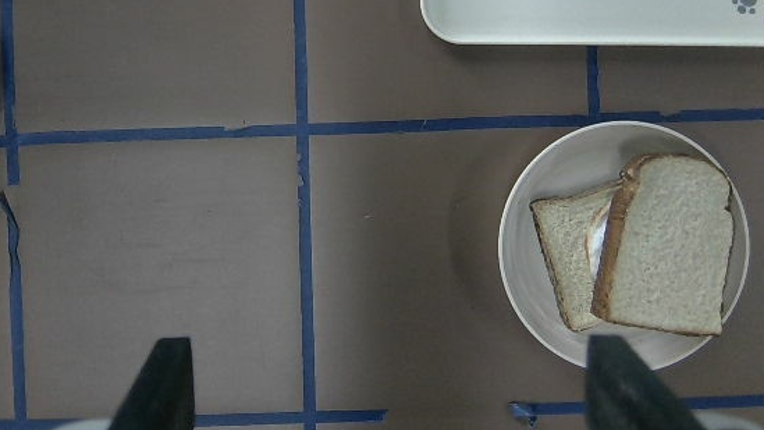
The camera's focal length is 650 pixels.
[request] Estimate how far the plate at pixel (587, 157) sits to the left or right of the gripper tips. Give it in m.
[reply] 0.191 metres to the right or so.
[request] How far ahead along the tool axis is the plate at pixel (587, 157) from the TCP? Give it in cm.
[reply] 36.6 centimetres more.
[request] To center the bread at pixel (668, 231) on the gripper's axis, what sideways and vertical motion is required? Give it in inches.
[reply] It's 9.3 inches to the right and 2.4 inches down in the gripper's frame.
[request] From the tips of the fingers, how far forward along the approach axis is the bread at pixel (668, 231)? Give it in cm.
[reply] I'd say 32.0 centimetres.
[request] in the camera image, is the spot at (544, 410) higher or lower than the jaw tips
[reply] In the camera image, the spot at (544, 410) appears lower than the jaw tips.
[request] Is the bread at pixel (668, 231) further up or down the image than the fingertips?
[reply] In the image, the bread at pixel (668, 231) appears further up.
